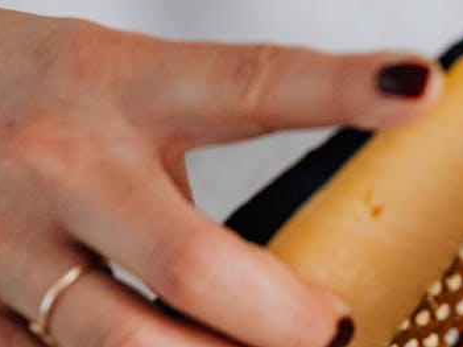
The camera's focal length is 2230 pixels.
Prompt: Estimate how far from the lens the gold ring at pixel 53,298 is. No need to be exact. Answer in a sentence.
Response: The gold ring at pixel 53,298 sits about 0.46 m away.

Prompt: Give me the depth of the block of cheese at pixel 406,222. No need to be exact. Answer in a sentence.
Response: I'd say 0.45 m.

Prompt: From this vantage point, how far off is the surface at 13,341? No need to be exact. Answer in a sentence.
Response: The camera is 0.48 m from the surface at 13,341.

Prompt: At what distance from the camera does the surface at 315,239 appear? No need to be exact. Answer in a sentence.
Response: I'd estimate 0.45 m.

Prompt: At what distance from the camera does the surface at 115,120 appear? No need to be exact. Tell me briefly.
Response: Estimated at 0.45 m.

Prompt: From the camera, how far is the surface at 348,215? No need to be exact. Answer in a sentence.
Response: The camera is 0.45 m from the surface at 348,215.

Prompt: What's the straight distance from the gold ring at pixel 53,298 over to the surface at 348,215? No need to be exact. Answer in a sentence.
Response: It comes to 0.06 m.

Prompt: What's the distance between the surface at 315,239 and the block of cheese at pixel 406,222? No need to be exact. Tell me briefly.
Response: 0.02 m

